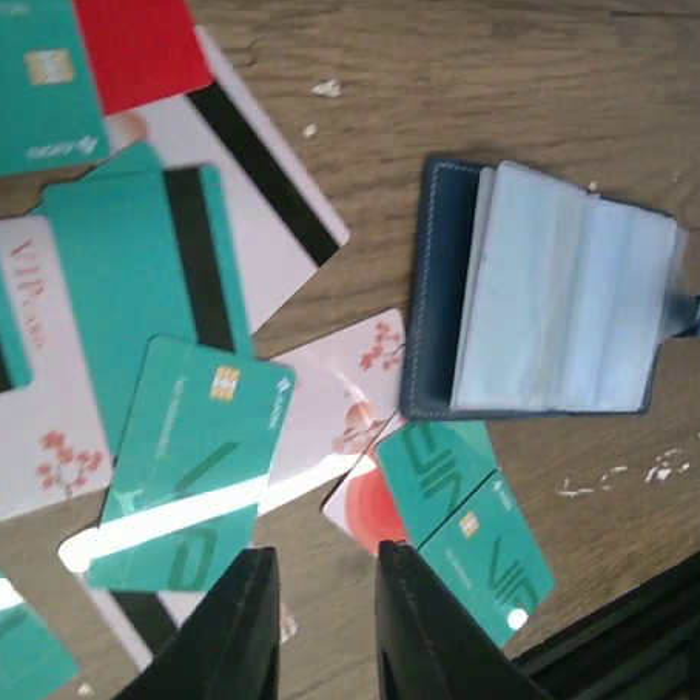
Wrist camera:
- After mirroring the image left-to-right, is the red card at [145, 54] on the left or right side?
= right
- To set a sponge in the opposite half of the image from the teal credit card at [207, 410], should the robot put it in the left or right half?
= right
